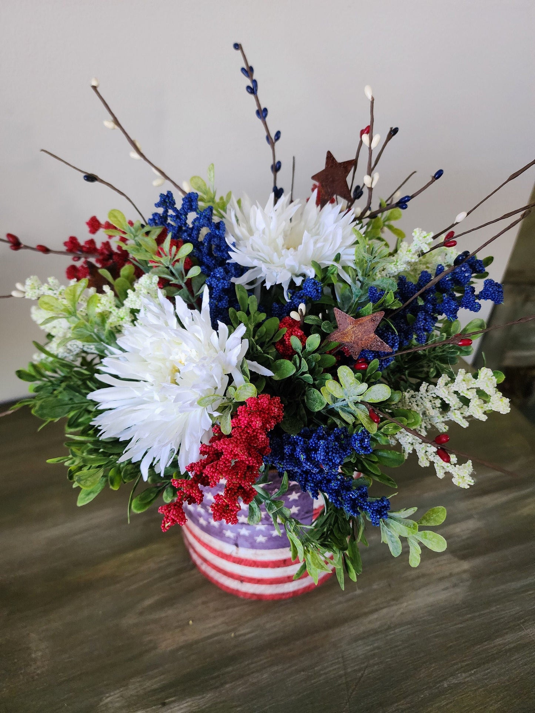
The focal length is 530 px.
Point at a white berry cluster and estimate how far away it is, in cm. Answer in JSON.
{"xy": [104, 306], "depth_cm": 39.7}
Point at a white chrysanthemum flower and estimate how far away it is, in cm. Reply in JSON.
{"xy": [167, 382], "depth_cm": 36.2}
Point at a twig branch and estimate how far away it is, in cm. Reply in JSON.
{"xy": [261, 115], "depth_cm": 41.7}
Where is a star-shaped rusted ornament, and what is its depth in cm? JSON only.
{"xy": [359, 333], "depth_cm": 32.8}
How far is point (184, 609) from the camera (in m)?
0.467
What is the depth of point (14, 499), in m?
0.566
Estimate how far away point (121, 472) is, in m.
0.385
